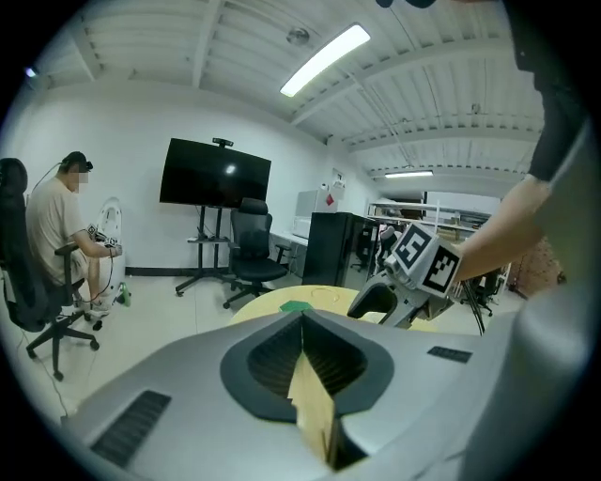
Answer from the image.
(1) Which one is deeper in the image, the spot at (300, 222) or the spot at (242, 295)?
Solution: The spot at (300, 222)
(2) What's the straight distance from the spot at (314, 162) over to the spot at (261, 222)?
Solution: 2.99 metres
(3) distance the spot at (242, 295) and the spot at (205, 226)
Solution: 1.57 metres
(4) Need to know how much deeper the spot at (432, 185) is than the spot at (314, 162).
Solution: 0.68 metres
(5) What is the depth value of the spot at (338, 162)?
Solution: 4.54 metres
